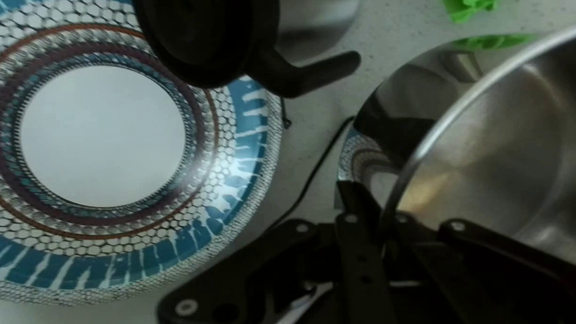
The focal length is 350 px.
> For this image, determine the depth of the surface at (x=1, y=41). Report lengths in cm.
33 cm.
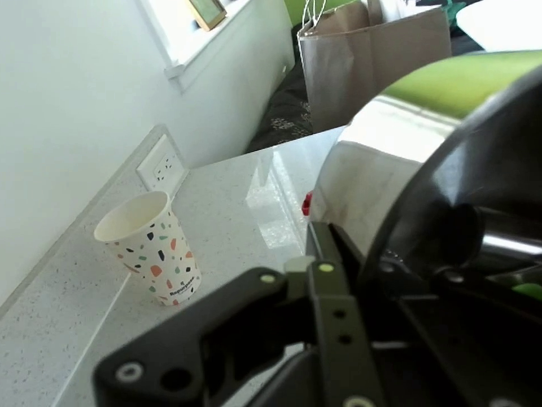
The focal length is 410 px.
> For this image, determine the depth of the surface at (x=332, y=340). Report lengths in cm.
9 cm.
